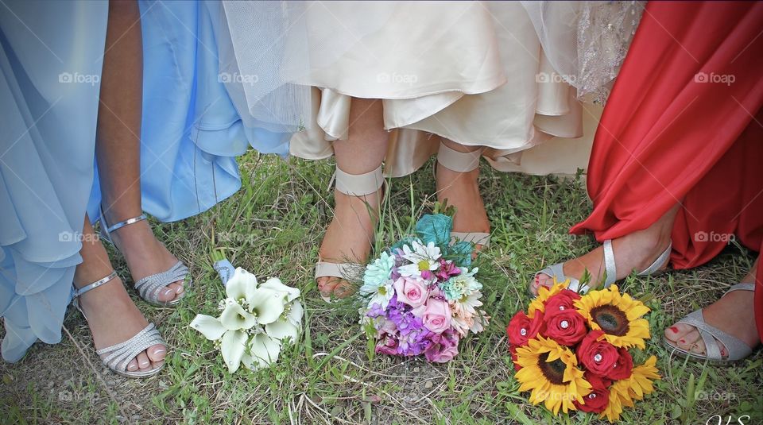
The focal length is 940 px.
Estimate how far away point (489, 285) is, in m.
1.562
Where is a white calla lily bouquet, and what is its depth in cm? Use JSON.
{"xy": [252, 318], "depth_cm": 147.5}
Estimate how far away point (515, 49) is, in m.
1.460
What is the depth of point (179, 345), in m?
1.546
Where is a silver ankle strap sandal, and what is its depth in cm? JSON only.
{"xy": [349, 189], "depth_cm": 161.7}
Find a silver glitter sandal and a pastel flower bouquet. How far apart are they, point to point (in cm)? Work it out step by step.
Silver glitter sandal: at (609, 268), depth ≈ 159.2 cm
Pastel flower bouquet: at (422, 293), depth ≈ 143.5 cm
Difference in the image plane ≈ 32.5 cm
Depth difference = 159.2 - 143.5 = 15.7 cm
Distance = sqrt(difference in the image plane^2 + depth difference^2) = sqrt(32.5^2 + 15.7^2) = 36.1 cm
